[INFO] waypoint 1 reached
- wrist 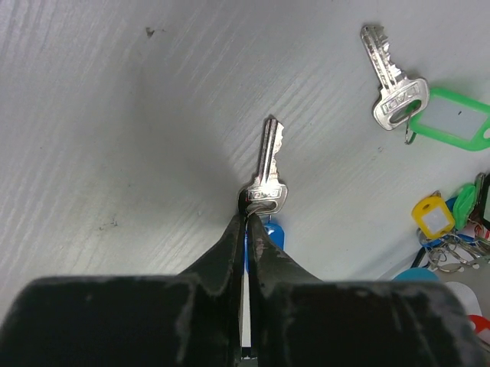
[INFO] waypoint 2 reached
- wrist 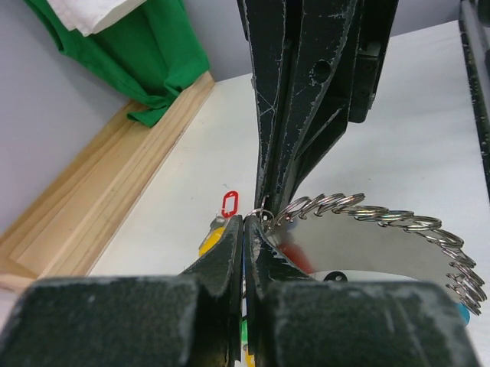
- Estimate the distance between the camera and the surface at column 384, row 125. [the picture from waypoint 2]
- It's about 39.3 cm away.
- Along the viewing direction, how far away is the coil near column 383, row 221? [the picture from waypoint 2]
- Around 15.6 cm.
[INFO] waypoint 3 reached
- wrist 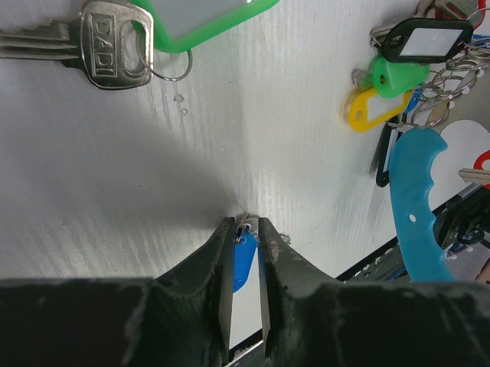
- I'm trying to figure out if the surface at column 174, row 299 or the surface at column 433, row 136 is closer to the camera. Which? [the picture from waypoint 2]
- I'd say the surface at column 174, row 299.
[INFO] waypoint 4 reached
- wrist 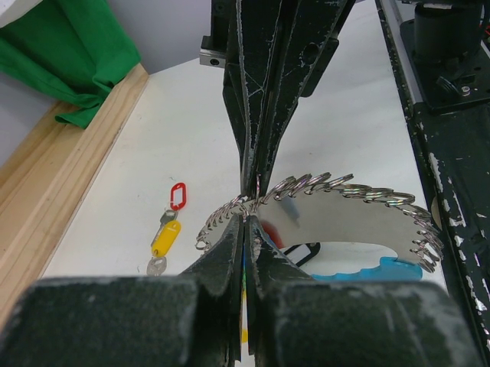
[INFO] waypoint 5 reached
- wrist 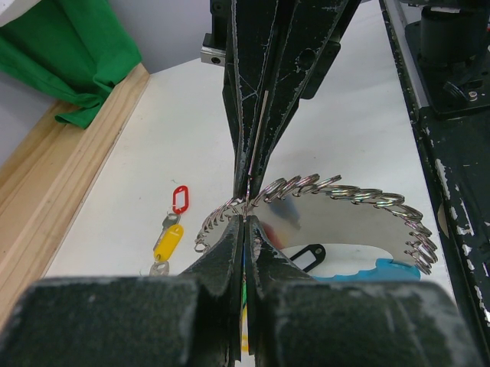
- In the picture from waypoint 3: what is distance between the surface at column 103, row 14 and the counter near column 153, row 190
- It comes to 6.2 cm.
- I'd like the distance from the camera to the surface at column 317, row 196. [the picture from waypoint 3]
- 18.4 cm, roughly.
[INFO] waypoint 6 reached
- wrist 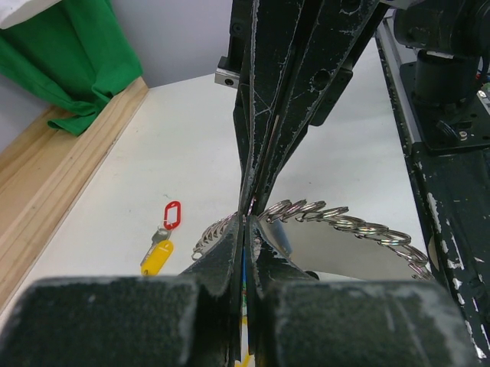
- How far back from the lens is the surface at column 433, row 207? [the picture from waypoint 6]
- It's about 28.4 cm away.
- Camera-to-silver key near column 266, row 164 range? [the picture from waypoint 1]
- The silver key near column 266, row 164 sits about 13.2 cm away.
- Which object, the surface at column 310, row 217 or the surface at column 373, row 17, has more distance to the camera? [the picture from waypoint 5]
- It would be the surface at column 373, row 17.
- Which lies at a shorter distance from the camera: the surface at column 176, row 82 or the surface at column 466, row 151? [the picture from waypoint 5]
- The surface at column 466, row 151, it seems.
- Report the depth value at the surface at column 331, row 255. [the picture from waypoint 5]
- The camera is 26.9 cm from the surface at column 331, row 255.
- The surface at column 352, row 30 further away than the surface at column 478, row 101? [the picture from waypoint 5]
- Yes.
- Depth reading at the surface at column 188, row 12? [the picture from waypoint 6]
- Roughly 63.0 cm from the viewpoint.
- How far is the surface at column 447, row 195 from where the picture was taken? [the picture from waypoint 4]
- 25.7 cm or so.
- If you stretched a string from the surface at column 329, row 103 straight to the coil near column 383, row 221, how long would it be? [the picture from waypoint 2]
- I get 6.9 cm.
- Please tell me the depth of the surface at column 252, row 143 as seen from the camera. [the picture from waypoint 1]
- I'd estimate 12.3 cm.
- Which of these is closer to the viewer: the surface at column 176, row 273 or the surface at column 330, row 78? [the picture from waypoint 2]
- That would be the surface at column 330, row 78.
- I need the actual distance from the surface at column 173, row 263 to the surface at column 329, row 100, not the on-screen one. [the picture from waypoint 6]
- Approximately 25.0 cm.
